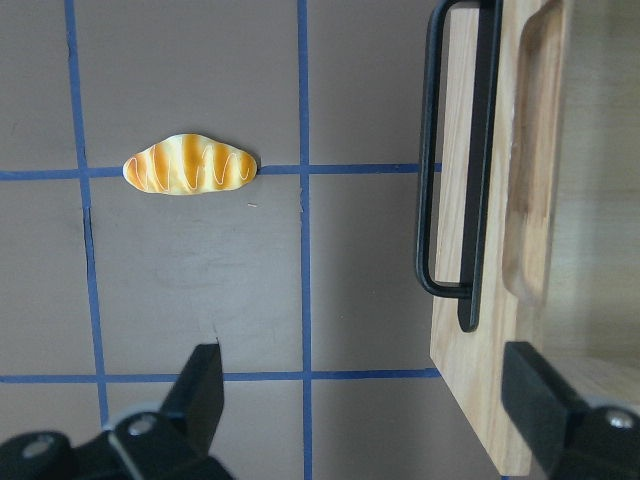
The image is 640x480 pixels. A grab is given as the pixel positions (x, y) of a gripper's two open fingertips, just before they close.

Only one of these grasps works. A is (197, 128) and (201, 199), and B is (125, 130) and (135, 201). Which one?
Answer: A

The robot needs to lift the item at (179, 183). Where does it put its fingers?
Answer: [[193, 125], [193, 203]]

